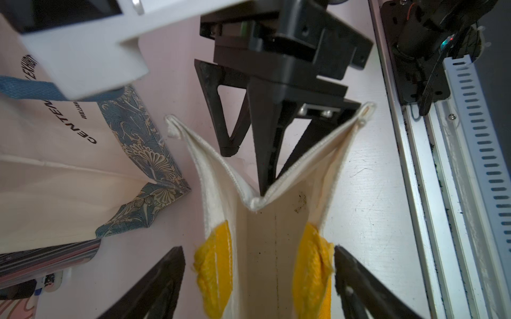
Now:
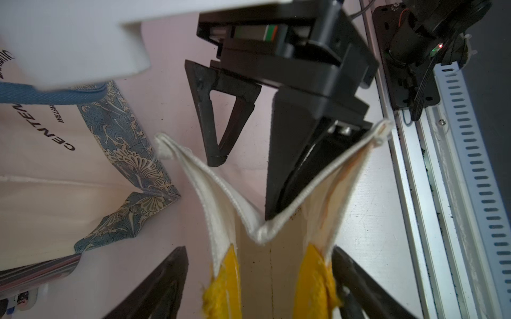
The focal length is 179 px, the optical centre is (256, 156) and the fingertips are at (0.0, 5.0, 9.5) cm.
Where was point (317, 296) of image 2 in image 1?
[311, 262]
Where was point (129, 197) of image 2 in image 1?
[144, 187]
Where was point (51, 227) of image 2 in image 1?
[76, 211]
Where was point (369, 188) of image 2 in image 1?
[375, 182]
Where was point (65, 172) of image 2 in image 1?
[89, 162]
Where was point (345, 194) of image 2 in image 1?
[335, 172]
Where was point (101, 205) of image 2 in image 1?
[118, 194]
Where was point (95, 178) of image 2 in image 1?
[114, 168]
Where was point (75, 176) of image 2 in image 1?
[98, 166]
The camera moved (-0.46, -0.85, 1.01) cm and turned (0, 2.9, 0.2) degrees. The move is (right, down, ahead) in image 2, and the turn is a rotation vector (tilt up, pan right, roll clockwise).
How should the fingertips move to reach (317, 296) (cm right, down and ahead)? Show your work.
In image 1: (311, 262)
Lens distortion: small
Corrected for the turn = (311, 262) rotated by (0, -2.9, -0.2) degrees = (302, 260)
Parallax in y = 260 - 296 = -36 px
Pixels from centre = 260 - 156 = 104 px
Depth = (focal length × move down - pixels from centre × move ahead) / parallax = (179 × (-0.85) - 104 × 1.01) / (-36) = (-152.15 - 105.04) / (-36) = -257.19 / (-36) = 7.1 cm
Right of the camera ≈ 2.4 cm
Down from the camera ≈ 5.2 cm
From the fingertips = (right, down, depth) - fingertips = (2.4, 5.2, 7.1) - (0.0, 5.0, 9.5) = (2.4, 0.2, -2.4) cm
Between the fingers? maybe
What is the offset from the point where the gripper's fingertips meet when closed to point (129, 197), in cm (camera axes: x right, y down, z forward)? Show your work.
In image 1: (144, 187)
Lens distortion: small
Corrected for the turn = (144, 187) rotated by (0, -2.9, -0.2) degrees = (131, 188)
Parallax in y = 188 - 197 = -9 px, too small to triangulate
Depth ≈ 23.8 cm
Right of the camera ≈ -17.0 cm
Down from the camera ≈ 5.0 cm
From the fingertips = (right, down, depth) - fingertips = (-17.0, 5.0, 23.8) - (0.0, 5.0, 9.5) = (-17.0, 0.0, 14.3) cm
Between the fingers? no
